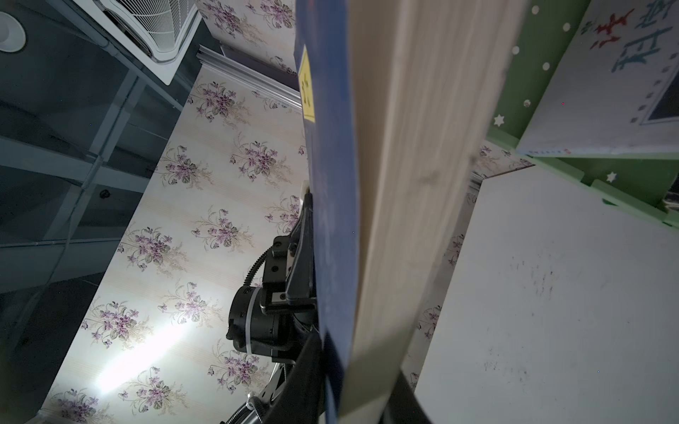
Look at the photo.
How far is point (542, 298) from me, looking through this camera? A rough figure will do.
~0.43 m
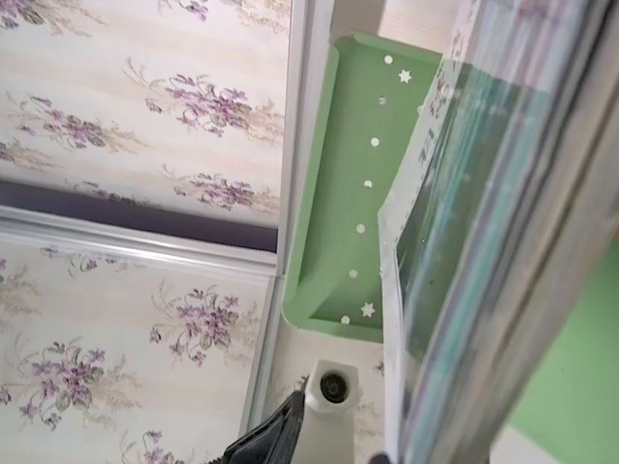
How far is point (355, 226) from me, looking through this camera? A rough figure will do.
~0.36 m
